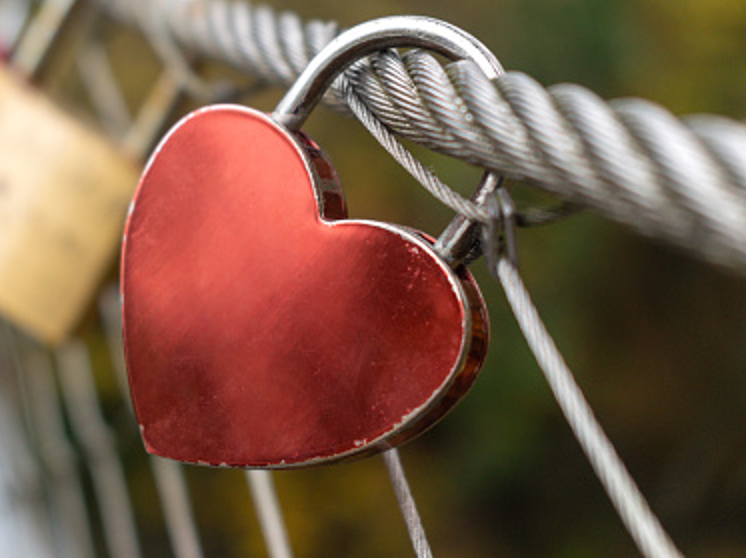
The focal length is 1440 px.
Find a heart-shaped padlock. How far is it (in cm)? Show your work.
Position in the image: (287, 291)
Opposite edges: (279, 467), (327, 47)
Span in pixels = √((327 − 279)² + (467 − 47)²) = 423 px
True span ≈ 4.8 cm
Depth = focal length × true span / span in pixels = 1440 × 4.8 / 423 = 16.3 cm
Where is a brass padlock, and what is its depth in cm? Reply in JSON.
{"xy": [45, 163], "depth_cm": 24.4}
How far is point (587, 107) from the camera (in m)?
0.143
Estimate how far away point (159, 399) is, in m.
0.174
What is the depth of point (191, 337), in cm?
17.0
